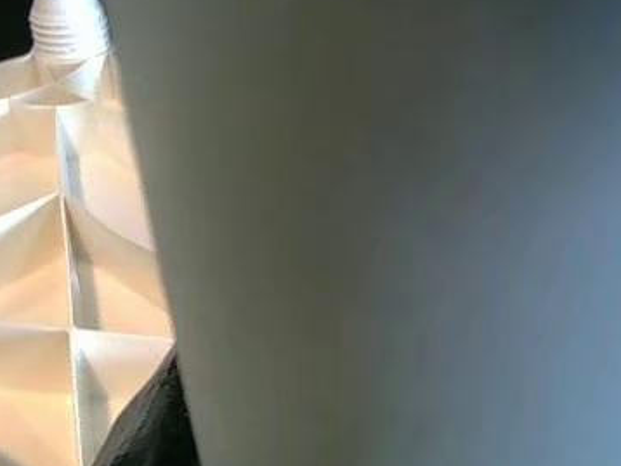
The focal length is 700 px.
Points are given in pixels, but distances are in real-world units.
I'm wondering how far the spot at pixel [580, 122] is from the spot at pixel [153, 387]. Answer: 4.8 cm
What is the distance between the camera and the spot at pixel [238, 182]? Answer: 5.4 cm
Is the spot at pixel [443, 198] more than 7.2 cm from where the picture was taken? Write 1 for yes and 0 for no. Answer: 0
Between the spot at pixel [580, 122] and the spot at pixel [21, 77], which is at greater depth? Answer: the spot at pixel [21, 77]
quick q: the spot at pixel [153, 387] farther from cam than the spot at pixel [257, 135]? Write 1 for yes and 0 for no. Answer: 1
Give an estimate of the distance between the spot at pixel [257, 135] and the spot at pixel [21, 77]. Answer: 36.5 cm
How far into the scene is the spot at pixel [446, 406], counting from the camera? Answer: 5.4 cm
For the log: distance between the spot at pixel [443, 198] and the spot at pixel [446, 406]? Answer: 1.7 cm
